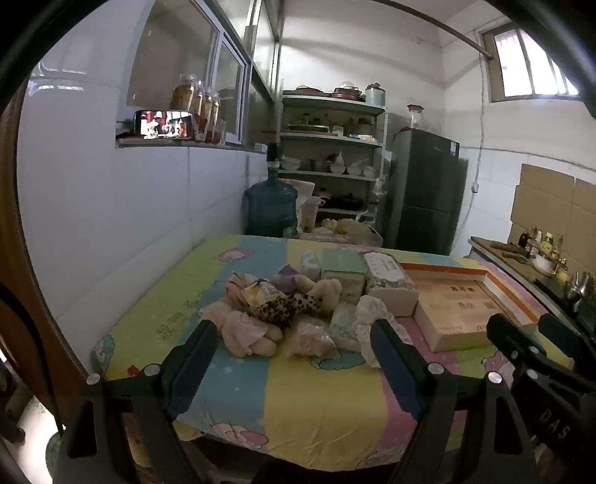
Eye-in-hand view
Camera distance of pixel (196, 261)?
483 millimetres
Camera distance of pixel (323, 133)?
1858 millimetres
Camera distance of pixel (259, 134)?
1786 millimetres
Camera distance of pixel (195, 117)?
464 millimetres
